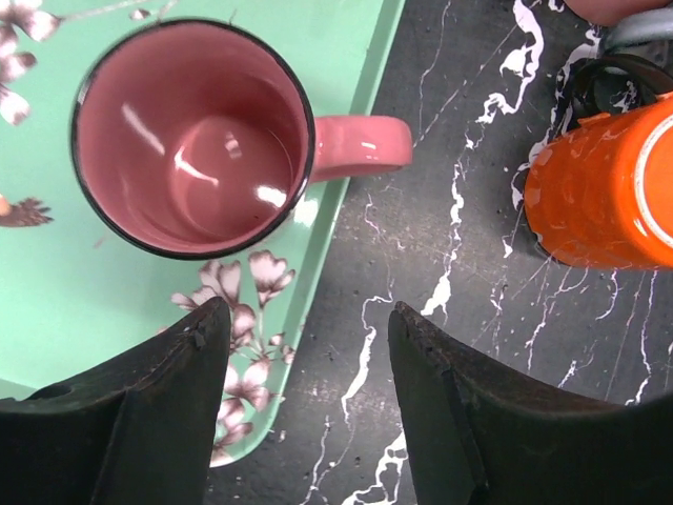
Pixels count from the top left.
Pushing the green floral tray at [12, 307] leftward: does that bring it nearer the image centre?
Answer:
no
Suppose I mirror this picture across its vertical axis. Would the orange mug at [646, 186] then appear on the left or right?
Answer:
left
